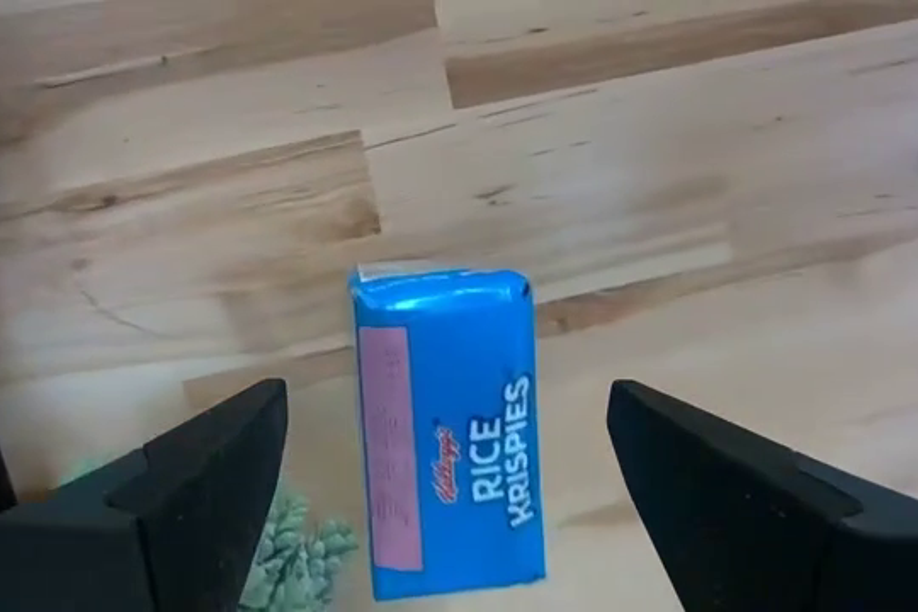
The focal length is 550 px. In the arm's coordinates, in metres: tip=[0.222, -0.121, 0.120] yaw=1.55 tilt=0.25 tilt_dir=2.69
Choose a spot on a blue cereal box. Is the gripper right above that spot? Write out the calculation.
Blue cereal box: pixel (444, 320)
Where the gripper would land: (447, 393)
Error right in the image ≈ 0.000 m
Error up in the image ≈ 0.016 m
Image right, in the arm's axes = (cos(yaw), sin(yaw)) = (cos(1.55), sin(1.55)) = (0.021, 1.000)
Image up, in the arm's axes = (-sin(yaw), cos(yaw)) = (-1.000, 0.021)
Move = error right × image right + error up × image up = 0.000 × (0.021, 1.000) + 0.016 × (-1.000, 0.021) = (-0.016, 0.000) m
Target = tip + move = (0.222, -0.121) + (-0.016, 0.000) = (0.206, -0.121) m
Length of the move = √((-0.016)² + 0.000²) = 0.016 m
Lined up (within 0.02 m)? 0.016 < 0.02, so yes
